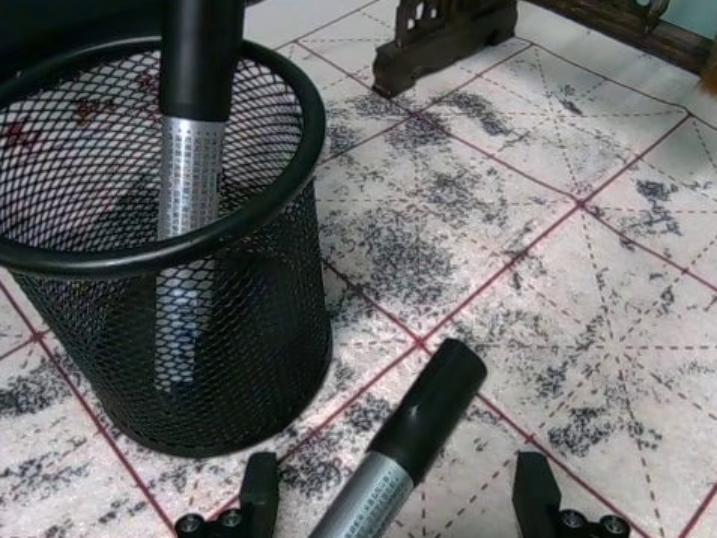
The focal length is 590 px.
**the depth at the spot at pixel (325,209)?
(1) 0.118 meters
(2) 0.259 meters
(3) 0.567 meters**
(2)

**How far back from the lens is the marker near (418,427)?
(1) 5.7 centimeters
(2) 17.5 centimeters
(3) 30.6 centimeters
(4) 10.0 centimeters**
(2)

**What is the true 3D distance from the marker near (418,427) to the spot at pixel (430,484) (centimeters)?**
2.1 centimeters.

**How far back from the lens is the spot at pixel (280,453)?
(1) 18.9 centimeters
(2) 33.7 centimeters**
(1)

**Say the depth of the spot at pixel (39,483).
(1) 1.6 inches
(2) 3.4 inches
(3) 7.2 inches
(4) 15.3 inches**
(3)

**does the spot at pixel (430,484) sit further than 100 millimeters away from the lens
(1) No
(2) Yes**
(2)

